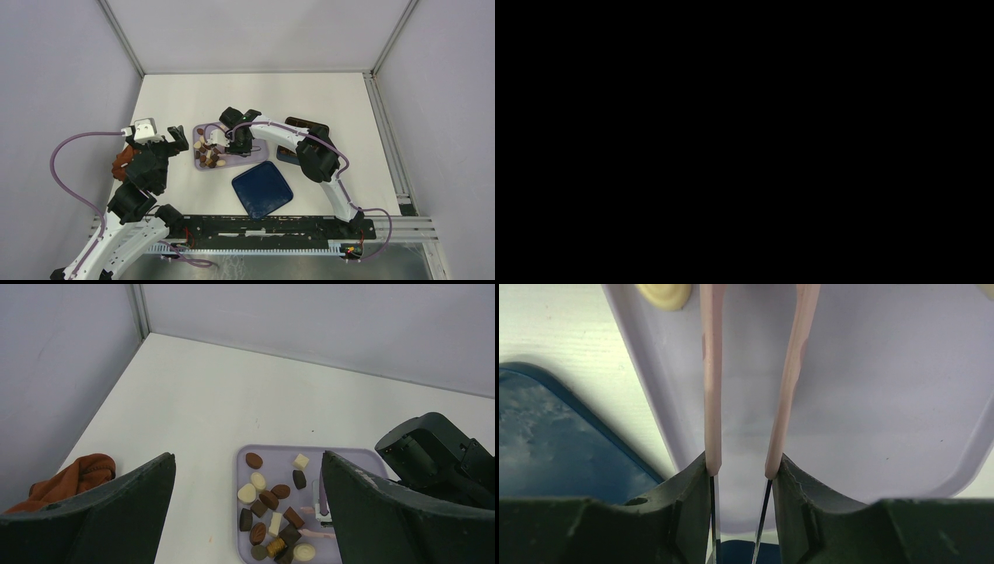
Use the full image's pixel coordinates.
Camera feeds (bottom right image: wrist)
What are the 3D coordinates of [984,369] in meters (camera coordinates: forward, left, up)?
(0.154, -0.148, 0.034)

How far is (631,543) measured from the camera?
1.85 inches

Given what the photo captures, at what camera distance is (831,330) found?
135 mm

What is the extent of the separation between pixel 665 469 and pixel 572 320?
107 millimetres

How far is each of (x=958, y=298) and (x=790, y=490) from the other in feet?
0.446

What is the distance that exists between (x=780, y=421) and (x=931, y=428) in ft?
0.456

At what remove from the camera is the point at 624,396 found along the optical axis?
14.9 cm

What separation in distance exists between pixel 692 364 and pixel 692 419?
0.121 feet

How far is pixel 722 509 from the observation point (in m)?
0.215

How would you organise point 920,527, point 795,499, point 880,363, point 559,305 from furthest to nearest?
point 880,363 → point 559,305 → point 795,499 → point 920,527

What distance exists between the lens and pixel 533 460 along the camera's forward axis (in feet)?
0.554

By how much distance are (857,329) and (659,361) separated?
109 millimetres

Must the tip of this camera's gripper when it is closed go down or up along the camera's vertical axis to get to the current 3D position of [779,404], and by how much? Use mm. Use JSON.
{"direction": "up", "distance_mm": 25}

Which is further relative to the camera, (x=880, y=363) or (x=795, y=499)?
(x=880, y=363)

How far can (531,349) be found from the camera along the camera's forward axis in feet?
0.426

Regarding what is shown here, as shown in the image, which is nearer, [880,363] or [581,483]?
[880,363]

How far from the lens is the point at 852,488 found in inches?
8.36

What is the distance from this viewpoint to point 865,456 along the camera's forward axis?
19.1 centimetres

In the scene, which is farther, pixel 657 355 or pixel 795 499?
pixel 657 355

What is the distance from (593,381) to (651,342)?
4.3 cm

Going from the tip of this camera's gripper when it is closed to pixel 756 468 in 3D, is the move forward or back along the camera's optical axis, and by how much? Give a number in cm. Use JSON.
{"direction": "forward", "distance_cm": 4.0}

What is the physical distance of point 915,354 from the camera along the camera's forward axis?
0.145m

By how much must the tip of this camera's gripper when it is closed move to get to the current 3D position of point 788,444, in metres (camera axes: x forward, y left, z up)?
(0.029, -0.032, 0.003)

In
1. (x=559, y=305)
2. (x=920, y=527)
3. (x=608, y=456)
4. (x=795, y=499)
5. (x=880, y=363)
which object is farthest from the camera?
(x=608, y=456)

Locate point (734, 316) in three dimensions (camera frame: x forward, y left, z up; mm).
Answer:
(127, 6, 55)

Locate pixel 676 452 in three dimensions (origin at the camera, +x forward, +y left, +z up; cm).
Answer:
(17.0, 4.7, -1.8)

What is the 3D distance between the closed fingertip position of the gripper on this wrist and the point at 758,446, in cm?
3.0
